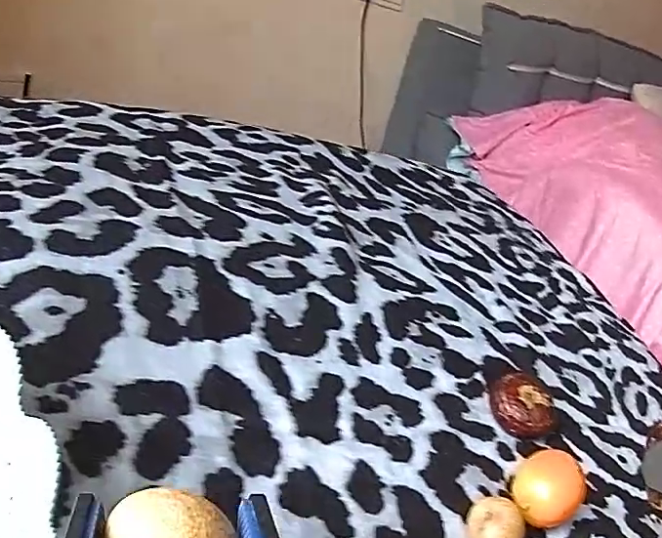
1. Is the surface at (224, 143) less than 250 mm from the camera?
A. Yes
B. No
B.
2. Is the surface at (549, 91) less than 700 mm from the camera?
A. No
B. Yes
A.
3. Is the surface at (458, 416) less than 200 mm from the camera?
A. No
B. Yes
A.
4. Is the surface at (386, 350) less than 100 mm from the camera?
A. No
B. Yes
A.
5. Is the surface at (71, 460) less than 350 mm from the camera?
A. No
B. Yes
B.
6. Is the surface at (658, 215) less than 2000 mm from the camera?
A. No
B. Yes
B.
